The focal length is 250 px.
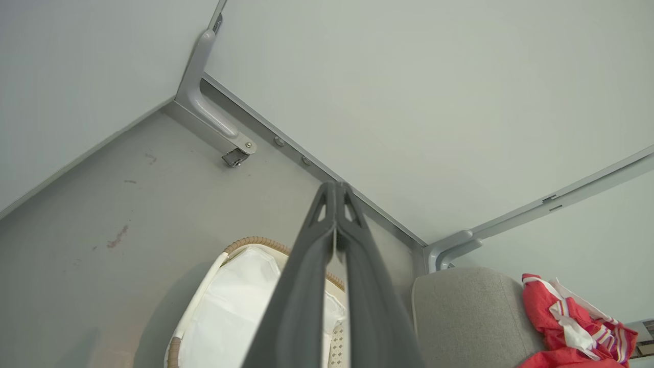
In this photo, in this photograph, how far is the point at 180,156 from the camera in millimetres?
564

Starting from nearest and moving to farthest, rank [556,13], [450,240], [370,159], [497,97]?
[556,13]
[497,97]
[370,159]
[450,240]

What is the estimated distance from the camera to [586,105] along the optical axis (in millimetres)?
529

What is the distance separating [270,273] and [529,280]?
55.2cm

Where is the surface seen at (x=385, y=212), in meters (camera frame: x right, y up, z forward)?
(0.198, -0.127, 0.856)

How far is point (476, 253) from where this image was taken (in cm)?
91.4

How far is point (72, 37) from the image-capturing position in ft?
0.723

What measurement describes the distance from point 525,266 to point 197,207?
113.1 centimetres

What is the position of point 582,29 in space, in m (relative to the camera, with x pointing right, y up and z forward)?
(0.484, 0.279, 0.440)

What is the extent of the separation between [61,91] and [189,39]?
0.763 feet

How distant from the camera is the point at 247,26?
548mm

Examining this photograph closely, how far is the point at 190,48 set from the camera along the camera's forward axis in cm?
44.8

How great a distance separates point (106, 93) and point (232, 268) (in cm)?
31.6

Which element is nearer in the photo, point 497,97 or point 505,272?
point 497,97

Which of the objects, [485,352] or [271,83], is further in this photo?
[271,83]

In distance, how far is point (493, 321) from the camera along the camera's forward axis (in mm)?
485

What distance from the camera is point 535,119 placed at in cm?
57.3

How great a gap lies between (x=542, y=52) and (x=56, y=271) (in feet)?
3.075

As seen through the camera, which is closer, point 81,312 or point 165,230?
point 81,312

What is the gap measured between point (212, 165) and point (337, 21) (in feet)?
1.428

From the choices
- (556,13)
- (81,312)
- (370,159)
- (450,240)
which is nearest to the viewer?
(81,312)

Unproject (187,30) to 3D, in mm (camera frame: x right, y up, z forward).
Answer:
(-232, 240, 399)

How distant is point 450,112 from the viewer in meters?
0.598
